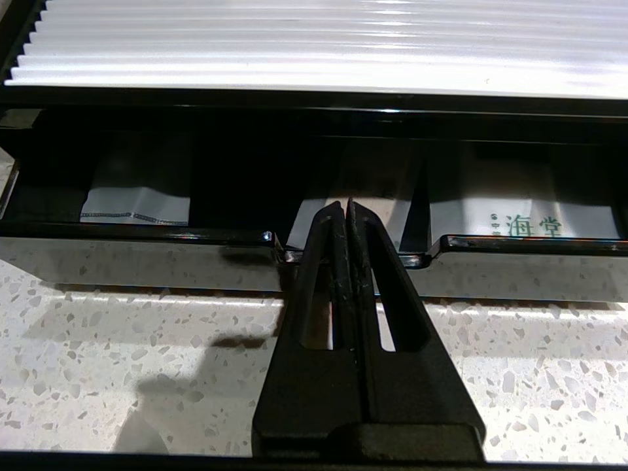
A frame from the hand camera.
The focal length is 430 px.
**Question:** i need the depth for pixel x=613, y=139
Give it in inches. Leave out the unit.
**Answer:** 4.4

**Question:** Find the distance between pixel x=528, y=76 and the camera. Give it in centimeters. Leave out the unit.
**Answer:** 11.4

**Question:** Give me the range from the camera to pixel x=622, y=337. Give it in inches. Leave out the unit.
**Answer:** 5.9

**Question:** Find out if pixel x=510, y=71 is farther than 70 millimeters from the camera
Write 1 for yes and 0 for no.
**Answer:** 1

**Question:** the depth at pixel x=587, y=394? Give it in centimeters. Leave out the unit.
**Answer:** 14.3

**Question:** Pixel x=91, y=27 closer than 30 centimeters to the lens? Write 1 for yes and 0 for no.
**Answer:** 1

